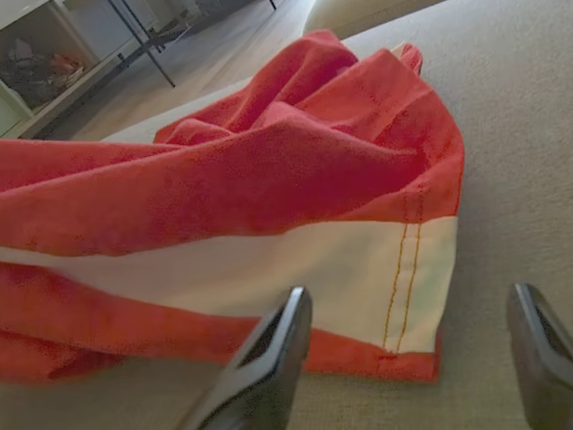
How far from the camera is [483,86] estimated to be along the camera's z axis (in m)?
0.238

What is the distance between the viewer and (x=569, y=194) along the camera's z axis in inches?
6.29

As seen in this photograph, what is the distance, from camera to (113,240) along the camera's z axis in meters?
0.200

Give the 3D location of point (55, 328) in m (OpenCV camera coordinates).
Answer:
(-0.091, 0.046, 0.217)

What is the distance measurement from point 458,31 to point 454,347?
9.32 inches

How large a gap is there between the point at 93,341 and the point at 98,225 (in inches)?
1.89

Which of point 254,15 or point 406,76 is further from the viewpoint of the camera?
point 254,15

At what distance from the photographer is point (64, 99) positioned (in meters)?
2.522

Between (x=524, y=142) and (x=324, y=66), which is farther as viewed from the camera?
(x=324, y=66)

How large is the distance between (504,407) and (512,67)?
0.179 metres

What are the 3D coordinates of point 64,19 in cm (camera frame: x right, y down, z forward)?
(-100.0, -90.0, 260.7)

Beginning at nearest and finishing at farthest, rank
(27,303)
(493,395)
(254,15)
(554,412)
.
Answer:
(554,412) < (493,395) < (27,303) < (254,15)

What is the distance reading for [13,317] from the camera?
225 mm

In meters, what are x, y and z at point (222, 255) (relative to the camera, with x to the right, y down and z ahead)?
(-0.023, 0.016, 0.194)

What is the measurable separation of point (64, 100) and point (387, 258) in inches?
104.08

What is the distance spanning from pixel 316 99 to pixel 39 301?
142 mm

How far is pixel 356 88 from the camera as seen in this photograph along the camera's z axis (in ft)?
0.690

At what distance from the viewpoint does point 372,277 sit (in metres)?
0.159

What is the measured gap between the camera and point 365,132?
0.196 m

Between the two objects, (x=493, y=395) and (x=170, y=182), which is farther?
(x=170, y=182)

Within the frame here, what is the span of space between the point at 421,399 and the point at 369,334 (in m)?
0.026

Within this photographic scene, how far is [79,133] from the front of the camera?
8.323 ft

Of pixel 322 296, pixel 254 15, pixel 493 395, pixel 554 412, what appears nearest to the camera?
pixel 554 412
